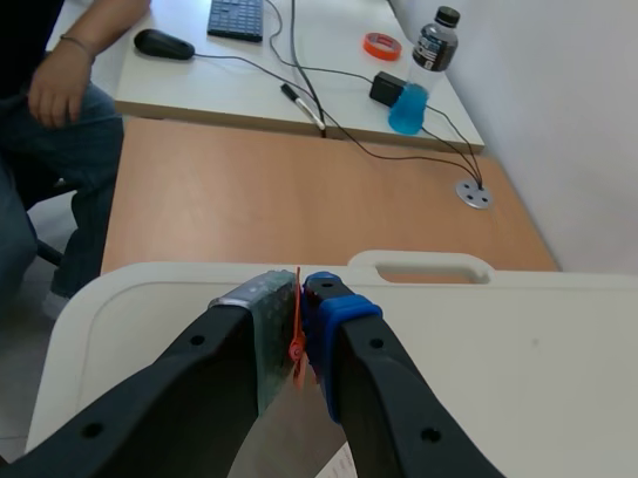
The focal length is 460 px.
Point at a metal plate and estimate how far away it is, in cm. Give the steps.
Pixel: (480, 198)
Opposite edges: (462, 181), (488, 207)
Size in pixels = √((488 − 462)² + (207 − 181)²) = 37 px
True size ≈ 6.8 cm
Distance from the camera = focal length × true size ÷ size in pixels = 460 × 6.8 ÷ 37 = 84.5 cm
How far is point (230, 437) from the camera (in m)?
0.096
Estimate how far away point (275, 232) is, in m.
0.646
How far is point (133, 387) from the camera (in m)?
0.072
